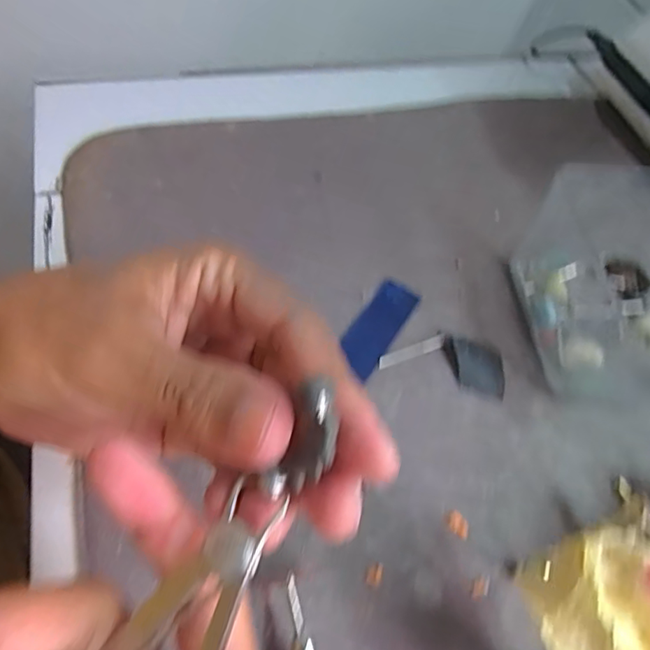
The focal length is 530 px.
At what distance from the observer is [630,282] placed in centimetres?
29.3

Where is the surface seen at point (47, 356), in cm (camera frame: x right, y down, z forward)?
(-7.4, 0.8, 13.0)

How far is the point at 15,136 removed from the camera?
529mm

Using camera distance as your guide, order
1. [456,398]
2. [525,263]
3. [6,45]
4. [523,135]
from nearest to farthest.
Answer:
[456,398]
[525,263]
[523,135]
[6,45]

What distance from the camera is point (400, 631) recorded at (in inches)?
7.95

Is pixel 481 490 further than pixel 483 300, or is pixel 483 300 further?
pixel 483 300

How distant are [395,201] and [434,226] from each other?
0.088ft

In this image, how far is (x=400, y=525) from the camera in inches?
8.68

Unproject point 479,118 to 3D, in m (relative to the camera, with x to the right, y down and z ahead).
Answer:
(0.097, -0.136, 0.366)

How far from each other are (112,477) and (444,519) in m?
0.150

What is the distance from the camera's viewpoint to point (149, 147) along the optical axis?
30.0 centimetres

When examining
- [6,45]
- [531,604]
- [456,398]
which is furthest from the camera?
[6,45]

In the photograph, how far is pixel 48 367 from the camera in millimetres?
131

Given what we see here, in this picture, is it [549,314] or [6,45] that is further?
[6,45]

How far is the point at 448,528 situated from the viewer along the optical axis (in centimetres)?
22.5

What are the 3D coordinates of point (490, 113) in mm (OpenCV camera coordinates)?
(106, -141, 371)

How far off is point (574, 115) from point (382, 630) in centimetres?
34.4

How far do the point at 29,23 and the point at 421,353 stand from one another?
1.585 ft

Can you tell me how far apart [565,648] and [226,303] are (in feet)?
0.405

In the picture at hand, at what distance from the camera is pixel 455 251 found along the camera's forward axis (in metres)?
0.306

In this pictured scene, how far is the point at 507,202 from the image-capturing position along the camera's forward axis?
0.336 m

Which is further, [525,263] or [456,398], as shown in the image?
[525,263]
